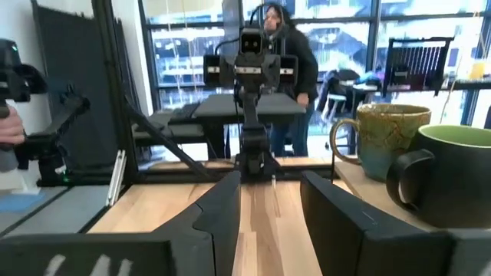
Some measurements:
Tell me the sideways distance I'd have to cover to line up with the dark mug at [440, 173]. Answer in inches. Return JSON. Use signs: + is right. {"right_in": 7.4}
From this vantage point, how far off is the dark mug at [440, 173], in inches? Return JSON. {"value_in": 10.1}
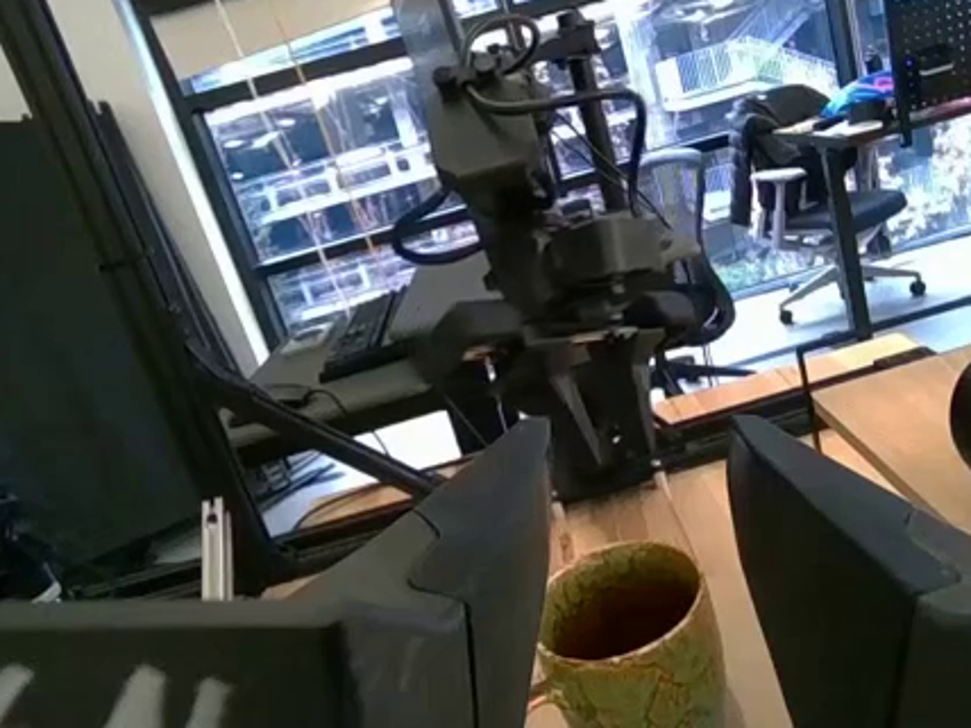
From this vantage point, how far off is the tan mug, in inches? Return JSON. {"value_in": 18.0}
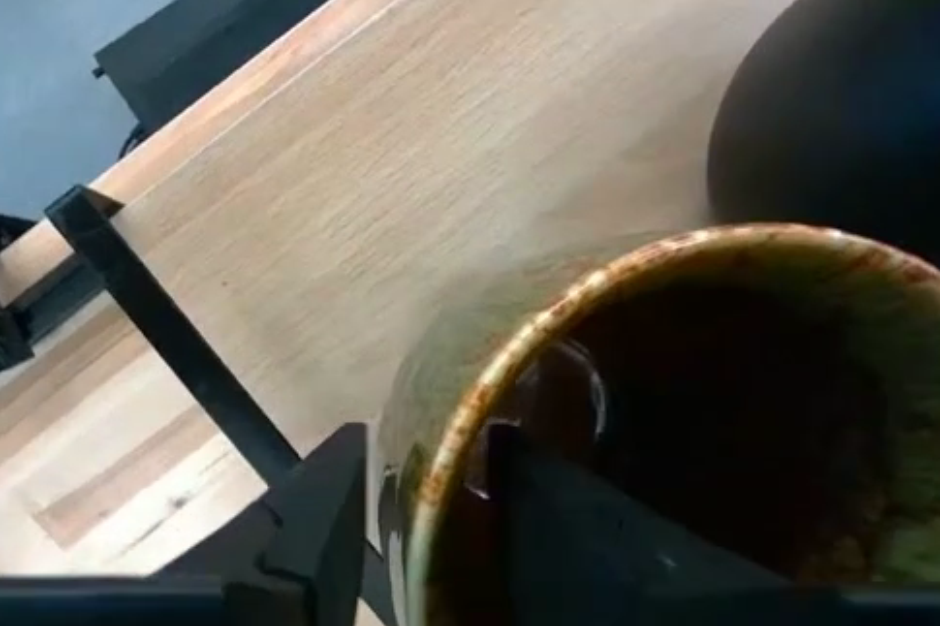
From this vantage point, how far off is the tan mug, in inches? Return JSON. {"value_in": 4.2}
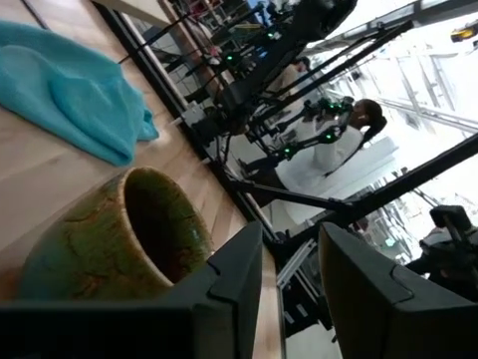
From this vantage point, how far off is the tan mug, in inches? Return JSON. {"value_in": 6.8}
